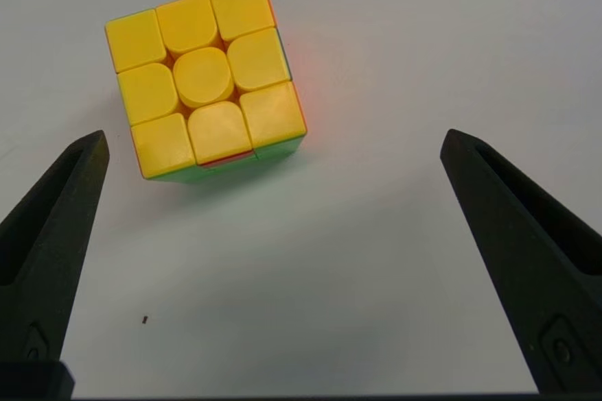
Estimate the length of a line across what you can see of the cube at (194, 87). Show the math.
True size ≈ 5.5 cm
Endpoints: (124, 107), (286, 62)
Size in pixels = √((286 − 124)² + (107 − 62)²) = 168 px
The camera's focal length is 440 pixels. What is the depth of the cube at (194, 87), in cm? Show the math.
Distance from the camera = focal length × true size / size in pixels = 440 × 5.5 / 168 = 14.4 cm
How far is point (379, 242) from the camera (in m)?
0.194
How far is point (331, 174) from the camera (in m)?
0.197
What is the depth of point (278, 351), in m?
0.194
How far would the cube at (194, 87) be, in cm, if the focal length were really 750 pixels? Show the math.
Distance from the camera = focal length × true size / size in pixels = 750 × 5.5 / 168 = 24.6 cm
